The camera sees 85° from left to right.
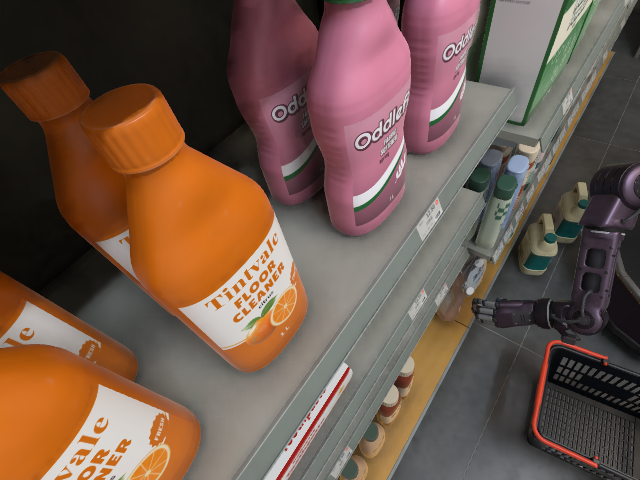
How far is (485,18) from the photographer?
55.9cm

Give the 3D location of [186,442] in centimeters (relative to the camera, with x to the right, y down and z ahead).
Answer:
(-10.5, 16.0, 27.7)

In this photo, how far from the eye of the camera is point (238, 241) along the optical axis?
0.219m

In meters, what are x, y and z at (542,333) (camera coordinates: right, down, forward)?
(0.743, 0.312, 1.174)

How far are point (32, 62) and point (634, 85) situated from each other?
100.28 inches

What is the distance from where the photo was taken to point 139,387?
0.246 meters

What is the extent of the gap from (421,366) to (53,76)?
107.5 centimetres

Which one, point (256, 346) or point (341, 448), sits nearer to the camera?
point (256, 346)

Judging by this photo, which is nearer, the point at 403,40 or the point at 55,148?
the point at 55,148

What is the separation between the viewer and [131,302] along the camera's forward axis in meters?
0.403

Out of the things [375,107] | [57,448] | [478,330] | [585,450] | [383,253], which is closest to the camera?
[57,448]

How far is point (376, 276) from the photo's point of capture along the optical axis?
37.1 centimetres

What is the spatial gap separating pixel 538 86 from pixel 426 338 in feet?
2.579

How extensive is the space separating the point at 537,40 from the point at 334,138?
1.292 ft

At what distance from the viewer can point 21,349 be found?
0.583ft

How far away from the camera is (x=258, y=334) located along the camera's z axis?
0.939 ft

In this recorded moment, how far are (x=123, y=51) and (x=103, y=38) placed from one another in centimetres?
2.3

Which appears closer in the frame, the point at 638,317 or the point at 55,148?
the point at 55,148

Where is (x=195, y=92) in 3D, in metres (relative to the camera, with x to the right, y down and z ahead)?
(-0.175, -0.208, 0.495)

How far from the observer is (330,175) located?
1.154 ft

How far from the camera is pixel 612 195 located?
65.2 cm

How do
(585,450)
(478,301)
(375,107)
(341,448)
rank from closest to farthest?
1. (375,107)
2. (341,448)
3. (478,301)
4. (585,450)

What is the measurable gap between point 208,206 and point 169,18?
1.184 ft
